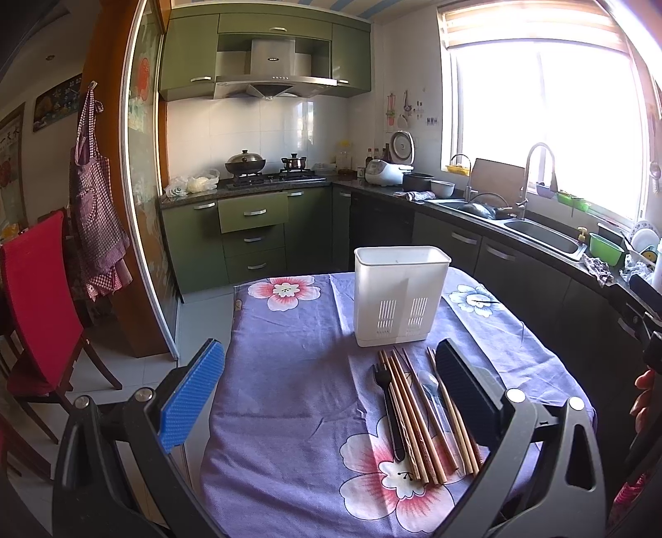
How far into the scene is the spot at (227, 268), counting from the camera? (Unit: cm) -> That's 180.1 centimeters.
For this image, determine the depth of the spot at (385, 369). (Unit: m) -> Roughly 0.366 meters from the viewpoint.
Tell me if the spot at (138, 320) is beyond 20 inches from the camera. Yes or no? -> Yes.
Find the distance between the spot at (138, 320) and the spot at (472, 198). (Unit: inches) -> Straight line: 79.3 inches.
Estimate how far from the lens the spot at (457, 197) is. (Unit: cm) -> It's roughly 138.0 centimeters from the lens.
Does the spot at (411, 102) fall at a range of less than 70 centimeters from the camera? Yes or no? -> No.
